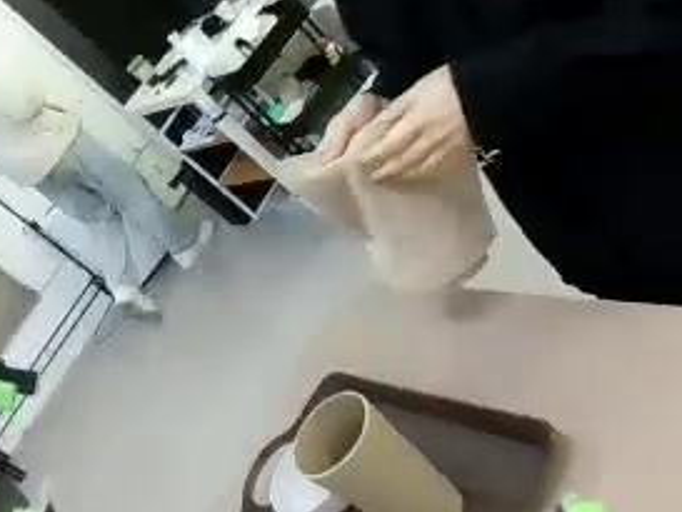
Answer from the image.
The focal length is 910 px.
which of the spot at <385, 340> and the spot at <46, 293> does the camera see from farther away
the spot at <46, 293>
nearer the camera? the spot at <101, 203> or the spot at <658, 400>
the spot at <658, 400>
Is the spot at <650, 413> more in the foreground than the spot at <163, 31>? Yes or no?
yes
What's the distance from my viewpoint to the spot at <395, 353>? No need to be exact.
42 in
